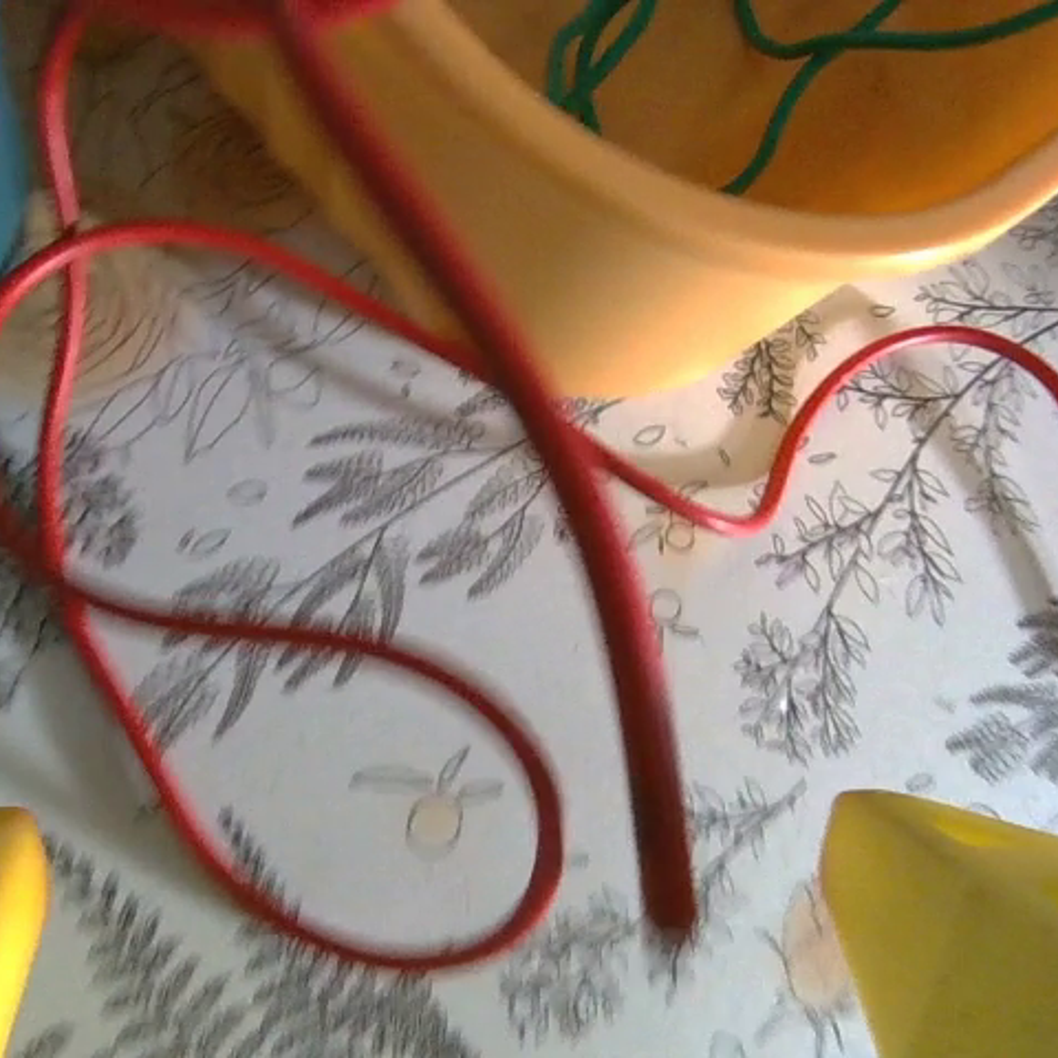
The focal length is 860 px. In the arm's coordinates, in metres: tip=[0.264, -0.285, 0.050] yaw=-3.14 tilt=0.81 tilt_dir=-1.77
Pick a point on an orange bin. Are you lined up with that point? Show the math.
Orange bin: at (761, 221)
Where the gripper would land if it went straight down: (385, 840)
Offset right in the image ≈ 0.026 m
Offset up in the image ≈ 0.057 m
Image right, in the arm's axes = (cos(yaw), sin(yaw)) = (cos(-3.14), sin(-3.14)) = (-1.000, -0.002)
Image up, in the arm's axes = (-sin(yaw), cos(yaw)) = (0.002, -1.000)
Move = offset right × image right + offset up × image up = 0.026 × (-1.000, -0.002) + 0.057 × (0.002, -1.000) = (-0.026, -0.057) m
Goal = tip + move = (0.264, -0.285) + (-0.026, -0.057) = (0.238, -0.342) m
Distance to move = √((-0.026)² + (-0.057)²) = 0.063 m
Lined up (within 0.02 m)? 0.063 ≥ 0.02, so no
